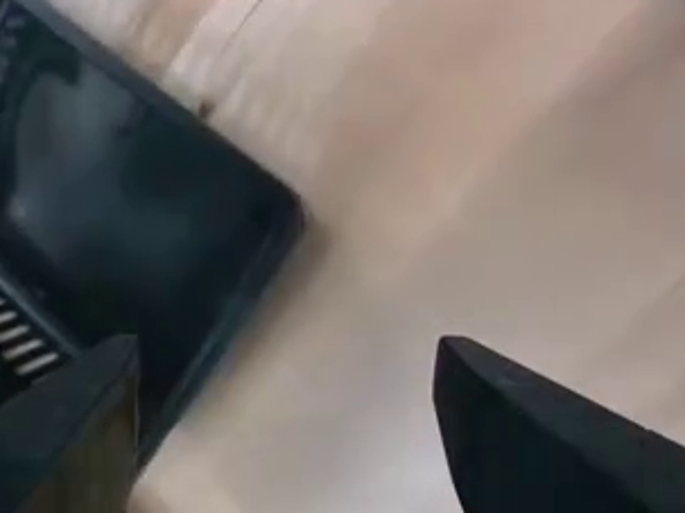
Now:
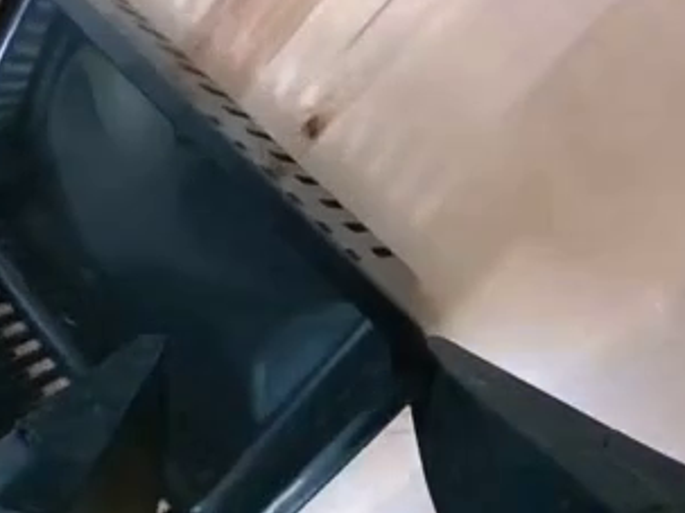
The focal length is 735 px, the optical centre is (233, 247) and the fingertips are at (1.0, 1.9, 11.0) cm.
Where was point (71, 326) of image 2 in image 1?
[43, 298]
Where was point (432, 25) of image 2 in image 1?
[283, 27]
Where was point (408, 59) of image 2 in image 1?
[268, 53]
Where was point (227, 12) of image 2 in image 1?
[140, 24]
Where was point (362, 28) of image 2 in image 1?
[235, 31]
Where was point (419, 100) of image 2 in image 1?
[280, 80]
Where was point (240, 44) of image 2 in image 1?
[151, 47]
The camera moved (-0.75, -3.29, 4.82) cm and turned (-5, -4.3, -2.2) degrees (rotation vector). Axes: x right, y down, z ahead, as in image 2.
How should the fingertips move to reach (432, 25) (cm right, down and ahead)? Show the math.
Match in image 1: (283, 27)
Lens distortion: small
Corrected for the turn = (283, 27) rotated by (5, 4.3, 2.2) degrees = (351, -44)
Parallax in x = 351 − 432 = -81 px
Pixels from centre = 351 − 233 = 118 px
Depth = (focal length × move right − pixels from centre × move ahead) ÷ parallax = (735 × (-0.75) − 118 × 4.82) ÷ (-81) = (-551.25 − 568.76) ÷ (-81) = -1120.01 ÷ (-81) = 13.8 cm
Right of the camera = (x − centre x) × depth ÷ focal length = (432 − 233) × 13.8 ÷ 735 = 3.7 cm
Down from the camera = (y − centre y) × depth ÷ focal length = (25 − 247) × 13.8 ÷ 735 = -4.2 cm
From the fingertips = (right, down, depth) − fingertips = (3.7, -4.2, 13.8) − (1.0, 1.9, 11.0) = (2.7, -6.1, 2.8) cm
Between the fingers? no
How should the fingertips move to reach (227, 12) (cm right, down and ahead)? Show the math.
Match in image 1: (140, 24)
Lens distortion: small
Corrected for the turn = (140, 24) rotated by (5, 4.3, 2.2) degrees = (204, -49)
Parallax in y = -49 − 12 = -61 px
Pixels from centre = -49 − 247 = -296 px
Depth = (focal length × move down − pixels from centre × move ahead) ÷ parallax = (735 × (-3.29) − (-296) × 4.82) ÷ (-61) = (-2418.15 − (-1426.72)) ÷ (-61) = -991.43 ÷ (-61) = 16.3 cm
Right of the camera = (x − centre x) × depth ÷ focal length = (227 − 233) × 16.3 ÷ 735 = -0.1 cm
Down from the camera = (y − centre y) × depth ÷ focal length = (12 − 247) × 16.3 ÷ 735 = -5.2 cm
From the fingertips = (right, down, depth) − fingertips = (-0.1, -5.2, 16.3) − (1.0, 1.9, 11.0) = (-1.1, -7.1, 5.3) cm
Between the fingers? no
